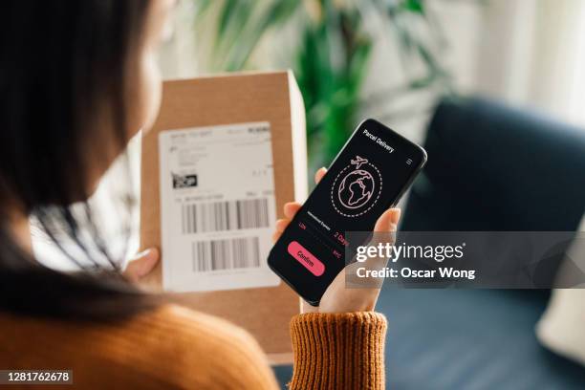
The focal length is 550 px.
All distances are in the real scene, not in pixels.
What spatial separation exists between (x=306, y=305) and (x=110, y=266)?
0.87 feet

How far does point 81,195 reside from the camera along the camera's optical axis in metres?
0.40

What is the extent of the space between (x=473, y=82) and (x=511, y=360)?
0.84 m

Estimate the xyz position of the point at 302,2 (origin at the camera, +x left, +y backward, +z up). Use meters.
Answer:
(-0.02, -1.22, 0.43)

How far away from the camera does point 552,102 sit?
54.4 inches

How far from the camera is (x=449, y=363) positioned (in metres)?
1.04

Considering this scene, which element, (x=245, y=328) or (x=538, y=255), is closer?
(x=245, y=328)

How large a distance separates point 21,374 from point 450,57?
1.46m

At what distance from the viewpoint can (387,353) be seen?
108 centimetres

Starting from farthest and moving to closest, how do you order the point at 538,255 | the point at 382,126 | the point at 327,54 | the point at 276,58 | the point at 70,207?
the point at 276,58 > the point at 327,54 > the point at 538,255 > the point at 382,126 > the point at 70,207

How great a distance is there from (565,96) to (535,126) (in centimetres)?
31

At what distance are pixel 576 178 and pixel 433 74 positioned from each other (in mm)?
391

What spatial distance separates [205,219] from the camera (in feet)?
2.23

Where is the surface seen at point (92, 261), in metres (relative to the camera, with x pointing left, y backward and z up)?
(0.16, -0.45, -0.05)

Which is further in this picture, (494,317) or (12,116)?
(494,317)

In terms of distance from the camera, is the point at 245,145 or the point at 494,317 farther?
the point at 494,317

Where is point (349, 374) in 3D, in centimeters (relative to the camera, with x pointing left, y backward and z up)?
(-6, -55, -18)

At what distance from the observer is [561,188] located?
1059 mm

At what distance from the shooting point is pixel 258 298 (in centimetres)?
67

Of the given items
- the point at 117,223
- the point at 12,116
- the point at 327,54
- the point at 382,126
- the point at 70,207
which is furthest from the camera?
the point at 327,54

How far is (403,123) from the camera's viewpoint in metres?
1.72

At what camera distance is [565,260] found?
99cm

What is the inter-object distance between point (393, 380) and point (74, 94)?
86 cm
